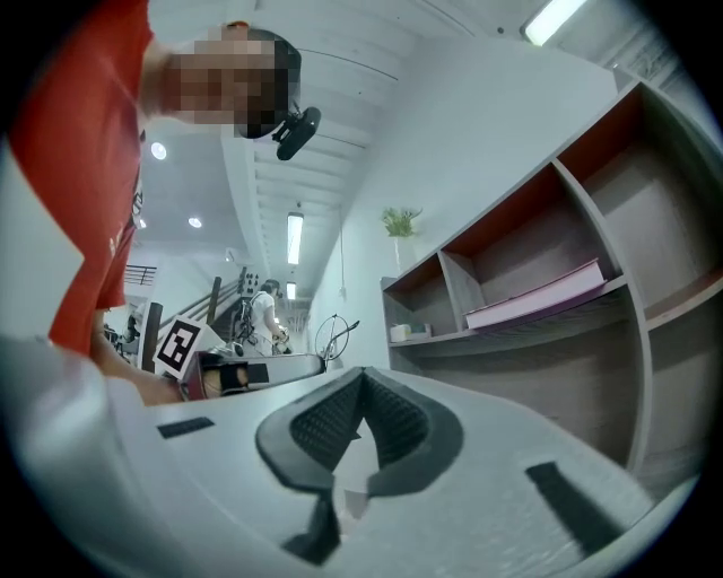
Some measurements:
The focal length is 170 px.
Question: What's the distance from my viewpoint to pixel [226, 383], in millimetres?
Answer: approx. 128 millimetres

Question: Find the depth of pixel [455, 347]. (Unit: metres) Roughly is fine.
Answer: approx. 0.47 metres

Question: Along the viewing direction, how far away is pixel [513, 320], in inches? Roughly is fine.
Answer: approx. 9 inches

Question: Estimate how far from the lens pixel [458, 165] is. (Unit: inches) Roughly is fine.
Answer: approx. 19 inches

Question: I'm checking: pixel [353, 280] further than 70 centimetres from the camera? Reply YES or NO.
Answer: YES

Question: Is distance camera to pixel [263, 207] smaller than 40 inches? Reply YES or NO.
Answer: NO

